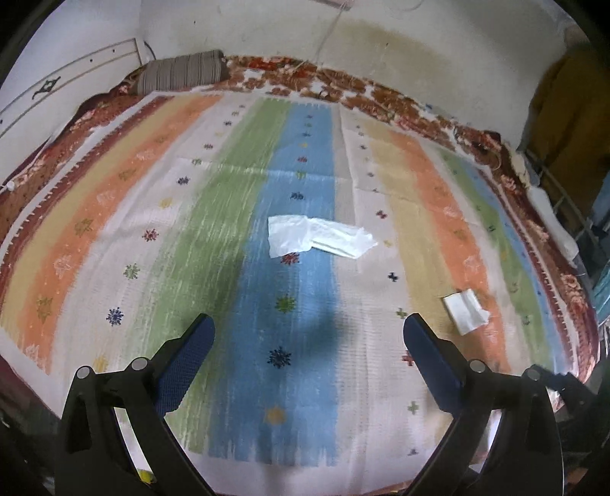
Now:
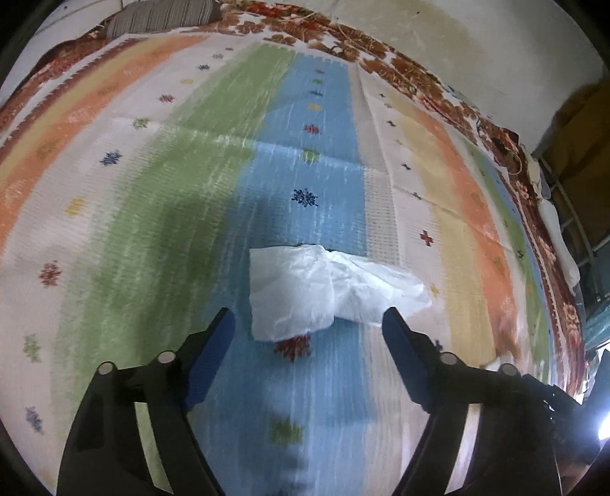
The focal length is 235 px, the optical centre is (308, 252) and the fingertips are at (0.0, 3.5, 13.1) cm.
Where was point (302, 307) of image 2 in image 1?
[293, 237]
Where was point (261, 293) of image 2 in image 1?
[273, 234]
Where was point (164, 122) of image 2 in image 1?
[212, 161]
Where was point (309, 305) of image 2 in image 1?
[297, 237]
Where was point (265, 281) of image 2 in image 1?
[275, 228]
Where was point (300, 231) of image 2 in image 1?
[295, 210]
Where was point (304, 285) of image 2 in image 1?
[294, 228]
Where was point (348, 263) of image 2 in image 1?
[319, 221]
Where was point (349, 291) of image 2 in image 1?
[319, 233]
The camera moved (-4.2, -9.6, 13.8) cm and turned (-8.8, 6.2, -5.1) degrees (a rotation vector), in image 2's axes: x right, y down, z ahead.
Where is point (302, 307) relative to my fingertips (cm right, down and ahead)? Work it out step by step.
In image 1: (293, 237)
Lens distortion: small
Corrected for the turn = (293, 237) rotated by (8.8, -6.2, 5.1) degrees = (270, 197)
Parallax in y = 197 − 307 = -110 px
Pixels from centre = 197 − 252 = -55 px
Depth = (focal length × move down − pixels from centre × move ahead) / parallax = (235 × (-9.6) − (-55) × 13.8) / (-110) = (-2256 − (-759)) / (-110) = -1497 / (-110) = 13.6 cm
Right of the camera = (x − centre x) × depth / focal length = (302 − 308) × 13.6 / 235 = -0.3 cm
Down from the camera = (y − centre y) × depth / focal length = (307 − 252) × 13.6 / 235 = 3.2 cm
From the fingertips = (right, down, depth) − fingertips = (-0.3, 3.2, 13.6) − (0.0, 3.5, 13.1) = (-0.3, -0.3, 0.5) cm
If I closed now, would that point be between the fingertips? maybe
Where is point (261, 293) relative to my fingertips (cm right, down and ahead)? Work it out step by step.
In image 1: (273, 234)
Lens distortion: small
Corrected for the turn = (273, 234) rotated by (8.8, -6.2, 5.1) degrees = (249, 192)
Parallax in y = 192 − 293 = -101 px
Pixels from centre = 192 − 252 = -60 px
Depth = (focal length × move down − pixels from centre × move ahead) / parallax = (235 × (-9.6) − (-60) × 13.8) / (-101) = (-2256 − (-828)) / (-101) = -1428 / (-101) = 14.1 cm
Right of the camera = (x − centre x) × depth / focal length = (261 − 308) × 14.1 / 235 = -2.8 cm
Down from the camera = (y − centre y) × depth / focal length = (293 − 252) × 14.1 / 235 = 2.5 cm
From the fingertips = (right, down, depth) − fingertips = (-2.8, 2.5, 14.1) − (0.0, 3.5, 13.1) = (-2.8, -1.0, 1.0) cm
If I closed now, would that point be between the fingertips? maybe
